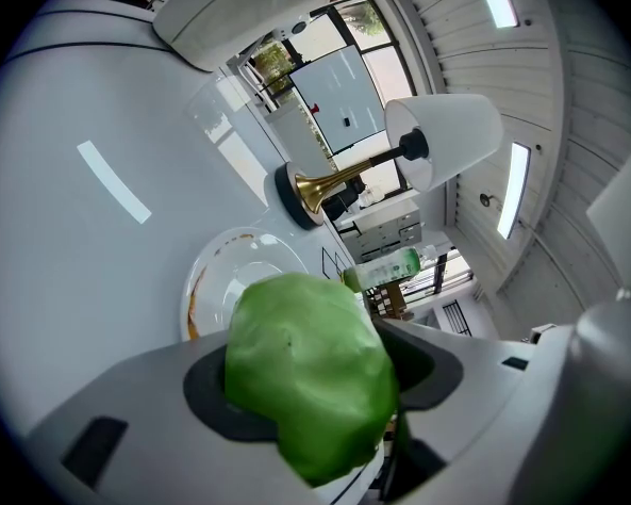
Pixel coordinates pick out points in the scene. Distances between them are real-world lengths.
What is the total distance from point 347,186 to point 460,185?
7.792ft

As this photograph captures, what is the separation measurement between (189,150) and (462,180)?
3.699 meters

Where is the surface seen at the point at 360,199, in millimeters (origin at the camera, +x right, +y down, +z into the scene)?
(755, -891, 2567)

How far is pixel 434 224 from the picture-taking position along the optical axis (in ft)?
10.597

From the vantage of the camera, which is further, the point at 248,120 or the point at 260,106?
the point at 260,106

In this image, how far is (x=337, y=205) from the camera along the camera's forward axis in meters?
1.782

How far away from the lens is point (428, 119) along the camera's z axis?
0.133 meters

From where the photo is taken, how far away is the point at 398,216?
2676mm

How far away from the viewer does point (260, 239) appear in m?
0.146

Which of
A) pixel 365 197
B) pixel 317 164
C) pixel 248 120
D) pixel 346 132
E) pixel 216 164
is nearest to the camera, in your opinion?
pixel 216 164

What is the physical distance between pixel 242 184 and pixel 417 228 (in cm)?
340.1

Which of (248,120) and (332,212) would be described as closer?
(248,120)

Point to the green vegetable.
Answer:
(310, 373)

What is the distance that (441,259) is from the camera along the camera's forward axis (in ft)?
14.497

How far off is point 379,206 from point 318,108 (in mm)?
2189

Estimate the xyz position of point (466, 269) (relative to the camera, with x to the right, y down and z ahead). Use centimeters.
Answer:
(581.1, 71.3, 477.6)

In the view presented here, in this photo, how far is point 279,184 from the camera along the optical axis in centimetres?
22.4

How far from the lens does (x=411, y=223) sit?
273.8cm
